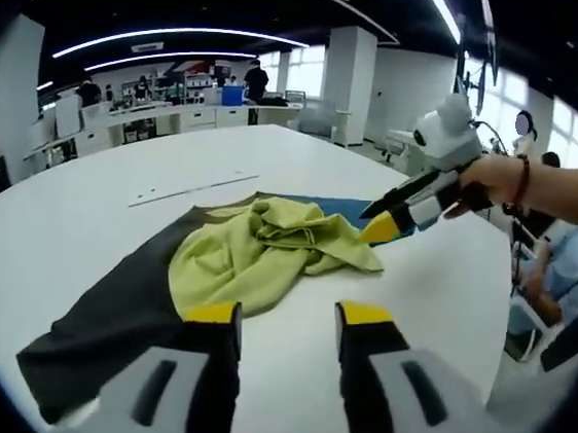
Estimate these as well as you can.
Distance between point (364,97) and point (448,203) please
Give it in millimetres. Number only.

4556

Which one is closer up, point (228,165) or point (448,203)?

point (448,203)

How far is point (104,224) away from point (440,106) in millimetres? Number only.

512

Estimate how far from the lens point (440,106) is. Give it in millimetres. Number only.

167

